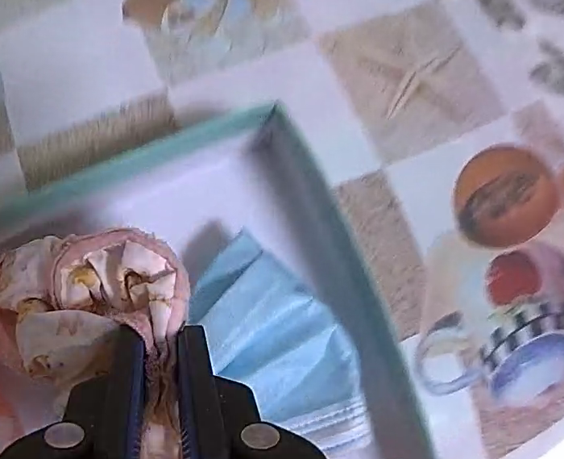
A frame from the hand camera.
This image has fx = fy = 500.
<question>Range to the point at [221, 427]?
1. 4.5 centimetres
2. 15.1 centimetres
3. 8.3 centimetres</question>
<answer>3.</answer>
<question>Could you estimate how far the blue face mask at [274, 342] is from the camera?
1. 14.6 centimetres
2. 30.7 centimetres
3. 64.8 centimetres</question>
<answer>1.</answer>
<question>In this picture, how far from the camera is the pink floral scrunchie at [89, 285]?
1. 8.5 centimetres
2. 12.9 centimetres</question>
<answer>2.</answer>
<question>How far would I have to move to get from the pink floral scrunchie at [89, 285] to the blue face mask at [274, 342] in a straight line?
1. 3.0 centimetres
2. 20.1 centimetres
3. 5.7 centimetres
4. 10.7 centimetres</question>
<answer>3.</answer>
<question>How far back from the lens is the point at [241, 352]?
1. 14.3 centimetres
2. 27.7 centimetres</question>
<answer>1.</answer>
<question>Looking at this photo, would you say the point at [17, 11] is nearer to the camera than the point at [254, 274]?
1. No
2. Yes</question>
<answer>1.</answer>
